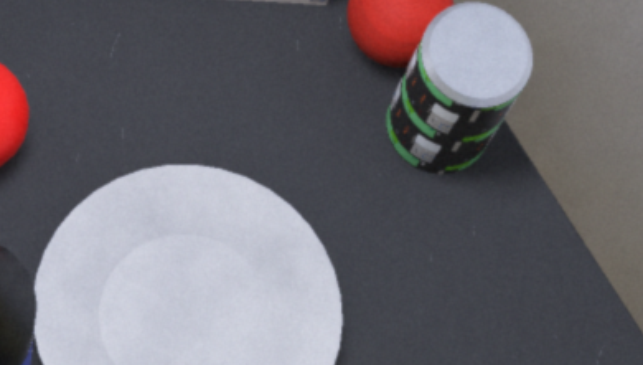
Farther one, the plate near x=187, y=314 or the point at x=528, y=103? It's the point at x=528, y=103.
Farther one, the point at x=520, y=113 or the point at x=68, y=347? It's the point at x=520, y=113.
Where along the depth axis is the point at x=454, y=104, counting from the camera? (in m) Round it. Roughly 1.3 meters.
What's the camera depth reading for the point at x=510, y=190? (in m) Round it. Approximately 1.4 meters.
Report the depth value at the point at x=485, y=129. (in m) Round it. Its depth is about 1.4 meters.
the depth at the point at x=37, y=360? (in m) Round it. It's roughly 1.3 meters from the lens.
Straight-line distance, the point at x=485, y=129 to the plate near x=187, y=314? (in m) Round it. That's roughly 0.2 meters.
